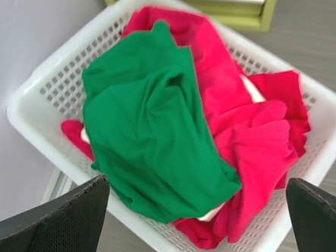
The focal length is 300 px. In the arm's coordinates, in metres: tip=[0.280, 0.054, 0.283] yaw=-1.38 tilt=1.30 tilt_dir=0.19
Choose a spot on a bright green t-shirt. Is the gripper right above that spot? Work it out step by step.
Bright green t-shirt: pixel (153, 128)
Spot straight below the gripper: (203, 238)
Offset right in the picture: about -0.052 m
Offset up in the picture: about 0.101 m
Picture right, in the arm's axes = (cos(yaw), sin(yaw)) = (cos(-1.38), sin(-1.38)) = (0.190, -0.982)
Picture up, in the arm's axes = (-sin(yaw), cos(yaw)) = (0.982, 0.190)
Move = offset right * picture right + offset up * picture up = -0.052 * (0.190, -0.982) + 0.101 * (0.982, 0.190) = (0.089, 0.070) m
Target = tip + move = (0.280, 0.054) + (0.089, 0.070) = (0.369, 0.124) m
Distance to move = sqrt(0.089^2 + 0.070^2) = 0.113 m
Lined up (within 0.02 m)? 0.113 >= 0.02, so no
